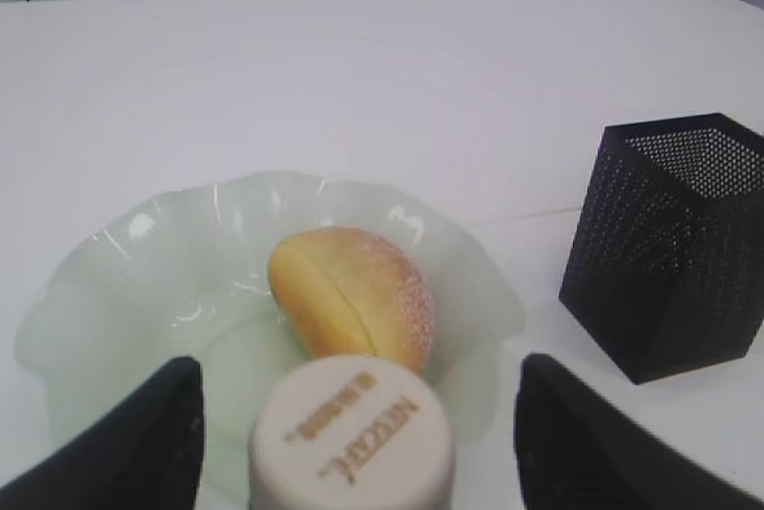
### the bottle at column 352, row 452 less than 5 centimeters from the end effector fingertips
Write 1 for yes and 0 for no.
1

